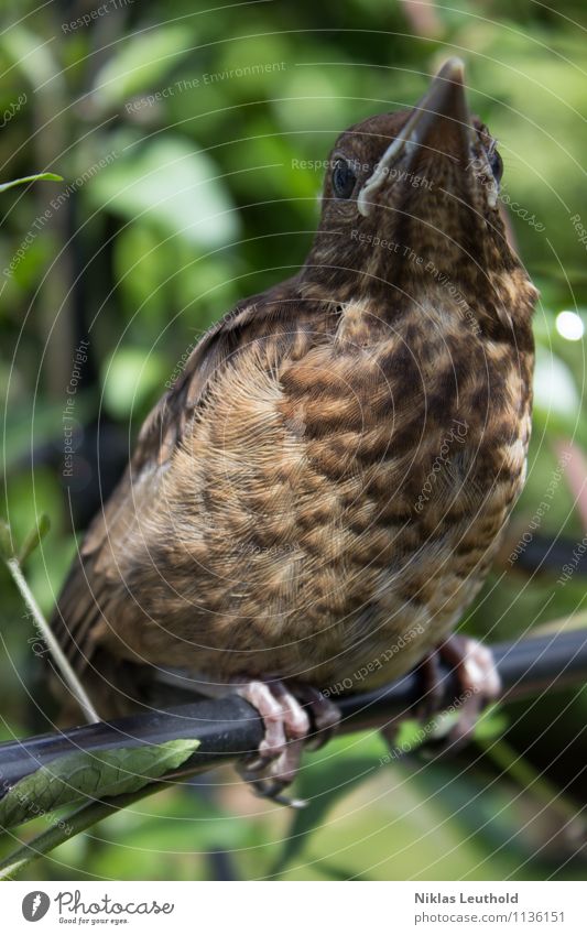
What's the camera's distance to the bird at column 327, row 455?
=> The camera is separated from the bird at column 327, row 455 by 343 millimetres.
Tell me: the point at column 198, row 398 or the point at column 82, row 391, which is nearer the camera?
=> When the point at column 198, row 398 and the point at column 82, row 391 are compared by distance to the camera, the closer is the point at column 198, row 398.
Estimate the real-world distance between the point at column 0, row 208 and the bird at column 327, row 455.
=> The straight-line distance between the point at column 0, row 208 and the bird at column 327, row 455 is 165 millimetres.
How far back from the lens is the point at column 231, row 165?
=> The range from the camera to the point at column 231, row 165 is 448 millimetres.
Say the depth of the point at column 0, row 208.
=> The camera is separated from the point at column 0, row 208 by 468 millimetres.
